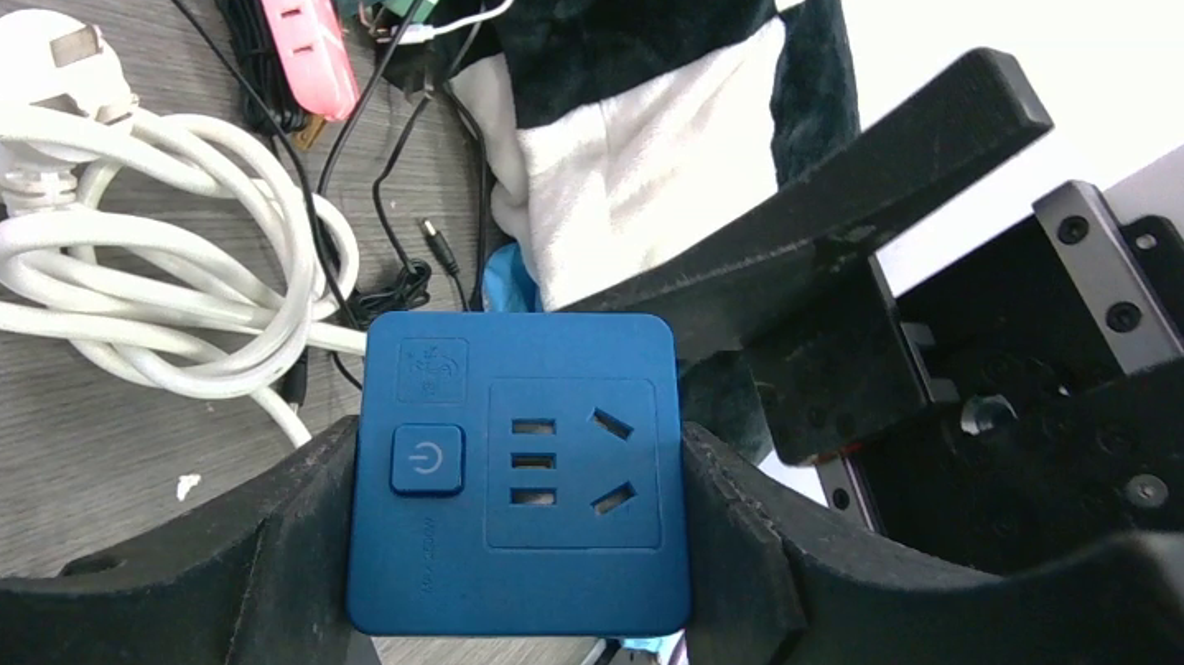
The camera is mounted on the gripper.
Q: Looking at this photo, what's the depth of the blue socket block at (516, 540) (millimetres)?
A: 121 millimetres
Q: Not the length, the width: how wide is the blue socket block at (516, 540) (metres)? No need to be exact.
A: 0.06 metres
